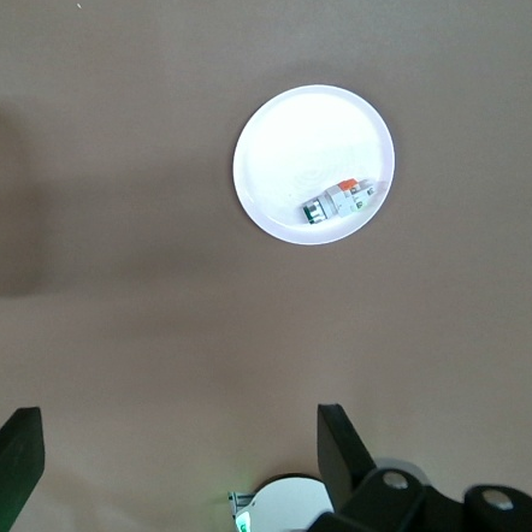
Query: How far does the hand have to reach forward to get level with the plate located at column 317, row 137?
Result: 394 mm
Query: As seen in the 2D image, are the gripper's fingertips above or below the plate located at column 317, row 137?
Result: below
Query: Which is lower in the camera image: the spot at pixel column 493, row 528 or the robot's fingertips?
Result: the spot at pixel column 493, row 528
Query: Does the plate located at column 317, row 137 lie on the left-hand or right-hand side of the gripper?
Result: right
